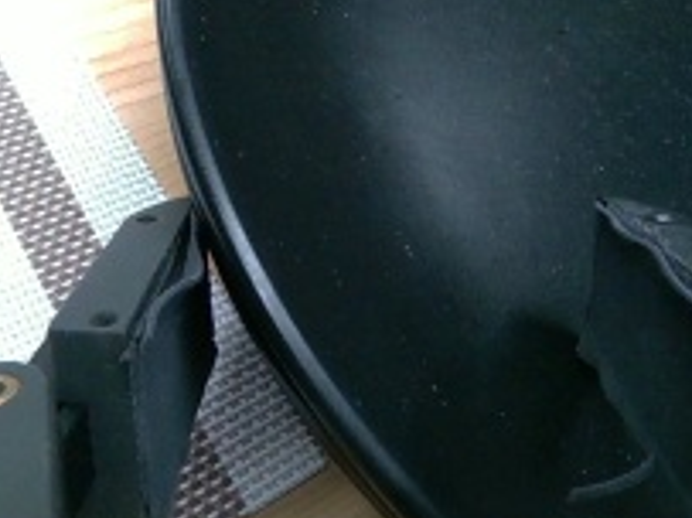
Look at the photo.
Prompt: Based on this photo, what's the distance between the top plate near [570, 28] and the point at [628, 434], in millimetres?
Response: 91mm

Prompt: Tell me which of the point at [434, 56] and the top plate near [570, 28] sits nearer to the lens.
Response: the point at [434, 56]

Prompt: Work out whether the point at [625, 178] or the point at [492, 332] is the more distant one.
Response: the point at [625, 178]

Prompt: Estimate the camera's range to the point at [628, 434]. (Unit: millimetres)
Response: 101mm

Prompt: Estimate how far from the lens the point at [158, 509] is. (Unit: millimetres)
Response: 74mm

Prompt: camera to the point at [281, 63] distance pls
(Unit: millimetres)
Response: 100mm

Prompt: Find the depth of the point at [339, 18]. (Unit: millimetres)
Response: 115mm

